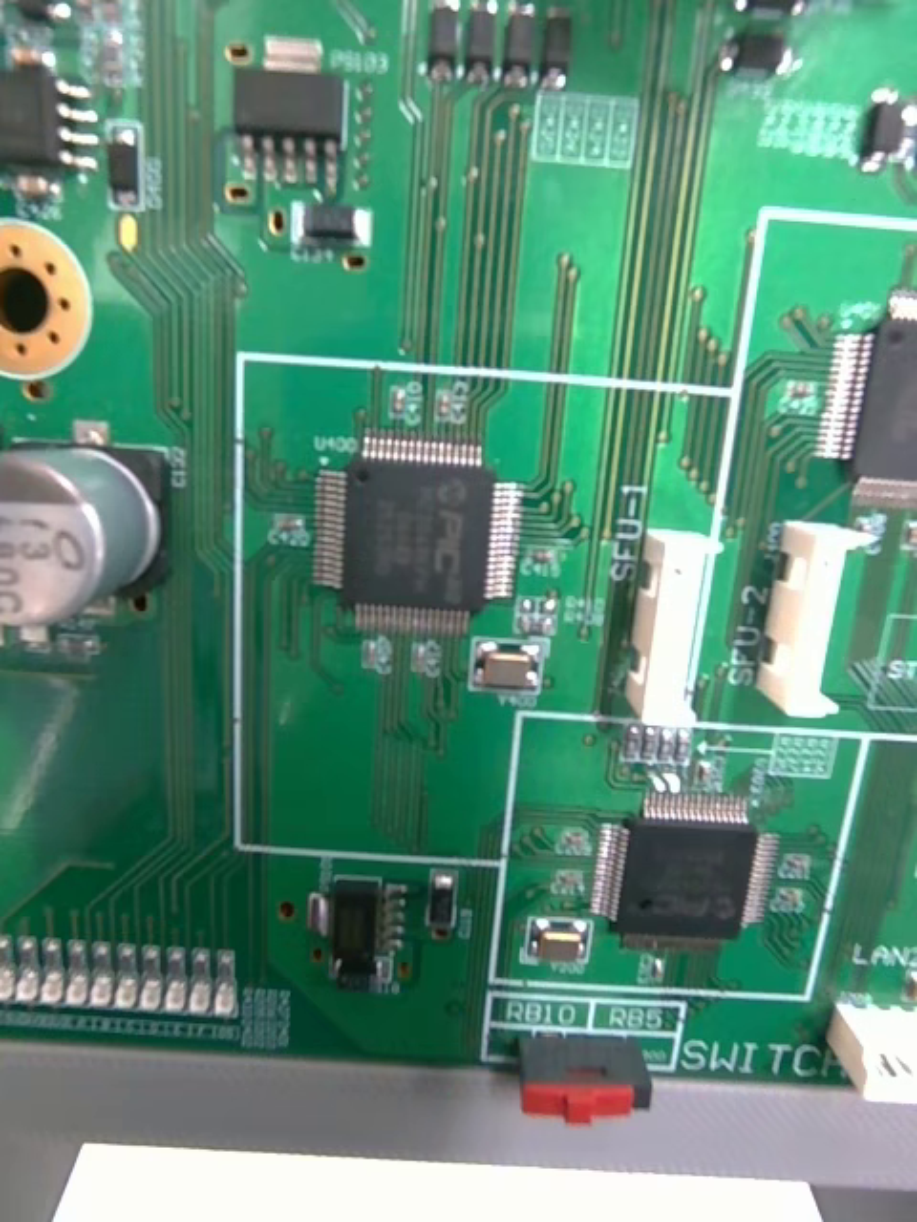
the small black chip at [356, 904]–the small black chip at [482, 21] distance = 2.4in
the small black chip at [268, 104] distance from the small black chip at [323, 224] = 0.3in
